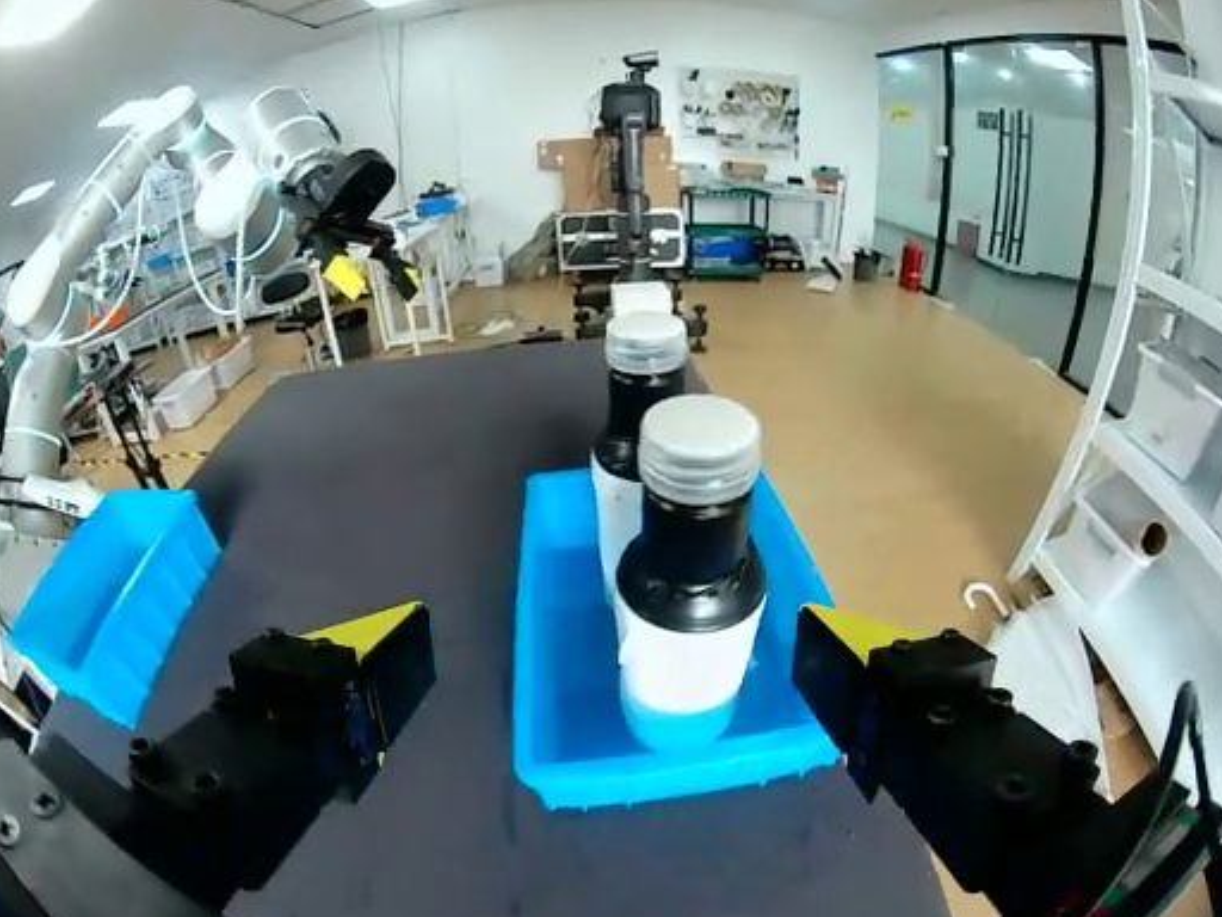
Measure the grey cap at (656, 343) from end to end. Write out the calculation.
Physical size ≈ 3.9 cm
Opposite edges: (605, 343), (686, 343)
Size in the image = 686 − 605 = 81 px
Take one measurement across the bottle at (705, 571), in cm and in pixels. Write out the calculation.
Physical size ≈ 5.2 cm
Opposite edges: (619, 571), (762, 571)
Size in the image = 762 − 619 = 143 px
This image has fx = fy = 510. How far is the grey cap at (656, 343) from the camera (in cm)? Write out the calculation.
Depth = focal length × physical size / size in the image = 510 × 3.9 / 81 = 24.6 cm
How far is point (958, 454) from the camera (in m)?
1.803
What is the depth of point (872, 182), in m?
4.089
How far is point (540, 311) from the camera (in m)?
3.259
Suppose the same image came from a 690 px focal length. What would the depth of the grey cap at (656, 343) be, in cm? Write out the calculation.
Depth = focal length × physical size / size in the image = 690 × 3.9 / 81 = 33.2 cm
